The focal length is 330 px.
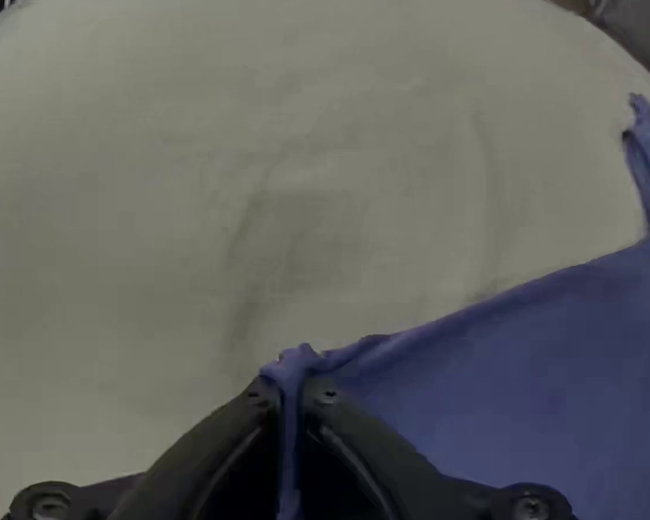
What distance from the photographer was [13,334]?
0.141m

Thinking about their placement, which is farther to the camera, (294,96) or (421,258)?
(294,96)

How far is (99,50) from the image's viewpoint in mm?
297

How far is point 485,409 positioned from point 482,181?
17.0 centimetres

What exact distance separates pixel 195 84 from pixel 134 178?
0.123m

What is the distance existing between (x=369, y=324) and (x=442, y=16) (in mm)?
526

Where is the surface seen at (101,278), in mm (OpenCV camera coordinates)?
(-132, 14, 168)

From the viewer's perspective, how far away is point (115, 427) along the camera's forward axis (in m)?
0.133

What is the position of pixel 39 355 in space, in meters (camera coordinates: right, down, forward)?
(-0.160, 0.061, 0.139)

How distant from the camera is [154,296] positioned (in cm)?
16.8

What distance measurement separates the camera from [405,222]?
0.691 feet

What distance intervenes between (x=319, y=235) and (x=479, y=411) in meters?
0.131

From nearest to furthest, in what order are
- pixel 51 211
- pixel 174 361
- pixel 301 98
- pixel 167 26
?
pixel 174 361
pixel 51 211
pixel 301 98
pixel 167 26

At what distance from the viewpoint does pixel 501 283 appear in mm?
200

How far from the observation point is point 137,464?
0.416 feet

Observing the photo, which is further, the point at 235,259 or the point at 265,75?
the point at 265,75

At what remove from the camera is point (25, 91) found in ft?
0.827

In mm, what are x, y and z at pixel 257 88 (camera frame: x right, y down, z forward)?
(-57, -152, 266)

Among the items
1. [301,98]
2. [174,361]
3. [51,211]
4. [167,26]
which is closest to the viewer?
[174,361]

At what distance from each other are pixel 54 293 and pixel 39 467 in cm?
10.5

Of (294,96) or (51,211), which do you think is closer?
(51,211)

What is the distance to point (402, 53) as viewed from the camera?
330 mm

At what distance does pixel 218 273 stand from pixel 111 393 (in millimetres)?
89
